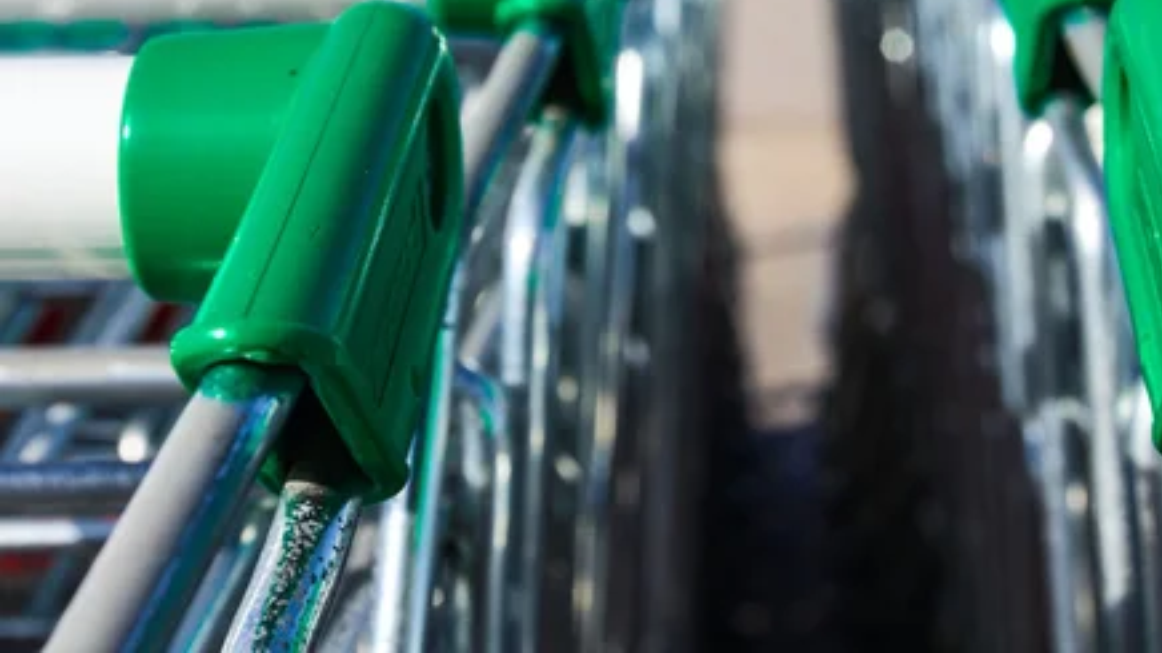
The distance from the camera to the green plastic handle grip located at (302,217) is 57 cm.
The estimated distance from the green plastic handle grip located at (302,217) to the spot at pixel (14,169) is 9 cm.
Out of the spot at pixel (195,105) and the spot at pixel (577,99), closest to the camera is the spot at pixel (195,105).
Looking through the camera, the spot at pixel (14,169) is about 62 cm away.
The distance between the camera and the spot at pixel (401,62) comes out to 60 cm.
